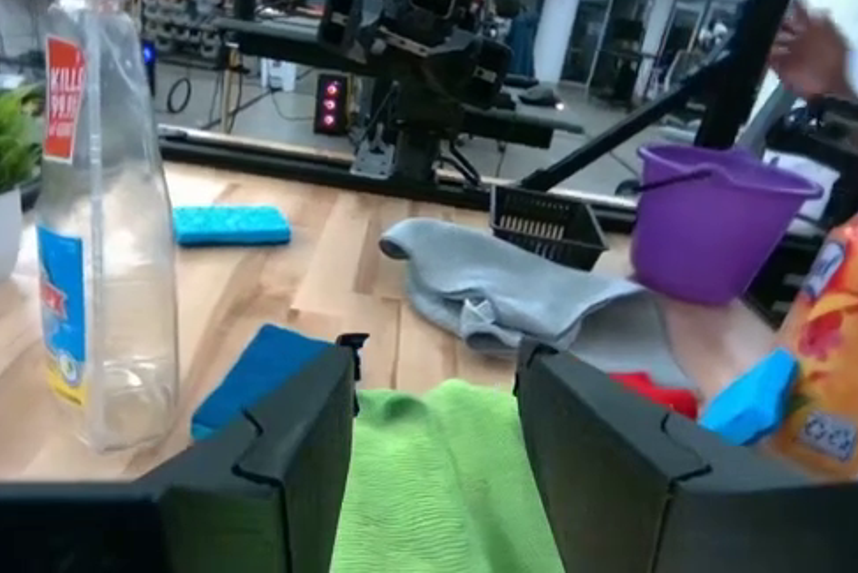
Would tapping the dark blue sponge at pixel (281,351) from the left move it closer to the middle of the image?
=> yes
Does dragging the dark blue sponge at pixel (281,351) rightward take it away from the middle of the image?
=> no
